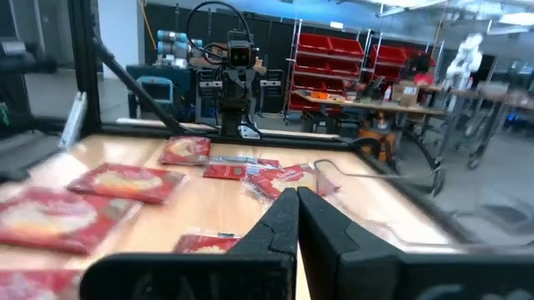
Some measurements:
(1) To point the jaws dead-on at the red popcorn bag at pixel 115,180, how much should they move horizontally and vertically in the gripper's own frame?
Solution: The gripper should go 26.7cm left and 14.9cm down.
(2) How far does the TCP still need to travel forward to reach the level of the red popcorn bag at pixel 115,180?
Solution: Looks like 31.0cm.
